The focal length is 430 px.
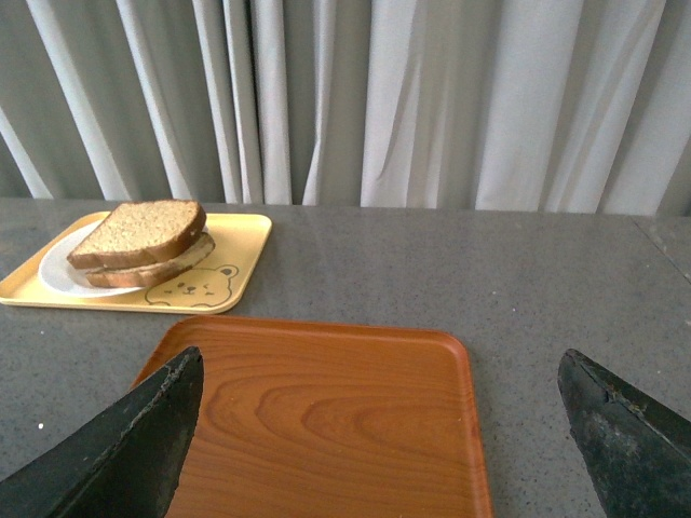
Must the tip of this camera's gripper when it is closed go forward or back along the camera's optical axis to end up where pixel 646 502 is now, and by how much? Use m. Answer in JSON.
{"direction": "back", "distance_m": 0.027}

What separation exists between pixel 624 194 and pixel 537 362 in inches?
14.78

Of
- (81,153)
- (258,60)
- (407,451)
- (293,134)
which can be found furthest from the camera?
(81,153)

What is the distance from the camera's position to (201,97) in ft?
2.124

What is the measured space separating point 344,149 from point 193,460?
48.2 centimetres

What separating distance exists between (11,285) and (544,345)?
626 millimetres

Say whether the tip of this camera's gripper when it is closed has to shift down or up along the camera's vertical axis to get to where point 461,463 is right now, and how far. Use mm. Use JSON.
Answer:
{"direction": "down", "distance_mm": 131}

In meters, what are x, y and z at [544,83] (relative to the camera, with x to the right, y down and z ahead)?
(0.253, -0.230, 0.543)

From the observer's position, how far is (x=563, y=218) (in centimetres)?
65.8

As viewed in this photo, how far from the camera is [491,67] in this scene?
1.870ft

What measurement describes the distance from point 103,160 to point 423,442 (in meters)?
0.661

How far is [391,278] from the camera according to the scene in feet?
1.756

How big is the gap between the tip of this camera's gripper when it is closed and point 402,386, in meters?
0.307

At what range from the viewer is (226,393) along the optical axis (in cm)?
38.7

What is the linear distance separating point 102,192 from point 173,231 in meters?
0.354

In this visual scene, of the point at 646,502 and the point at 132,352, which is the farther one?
the point at 132,352

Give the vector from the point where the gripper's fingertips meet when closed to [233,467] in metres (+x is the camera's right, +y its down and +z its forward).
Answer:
(-0.094, 0.134, 0.228)

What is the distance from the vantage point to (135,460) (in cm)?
7.2

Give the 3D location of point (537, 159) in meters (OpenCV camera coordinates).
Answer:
(0.270, -0.148, 0.604)

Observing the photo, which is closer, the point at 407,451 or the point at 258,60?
the point at 407,451

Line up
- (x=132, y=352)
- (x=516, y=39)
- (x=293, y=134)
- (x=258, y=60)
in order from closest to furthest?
(x=132, y=352)
(x=516, y=39)
(x=258, y=60)
(x=293, y=134)

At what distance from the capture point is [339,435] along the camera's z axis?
1.152 ft

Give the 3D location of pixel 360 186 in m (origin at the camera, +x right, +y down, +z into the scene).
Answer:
(0.023, -0.126, 0.697)

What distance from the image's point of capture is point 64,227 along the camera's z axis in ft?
2.183

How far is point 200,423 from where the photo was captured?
361 mm

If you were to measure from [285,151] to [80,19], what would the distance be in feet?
1.090

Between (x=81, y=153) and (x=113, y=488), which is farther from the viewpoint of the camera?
(x=81, y=153)
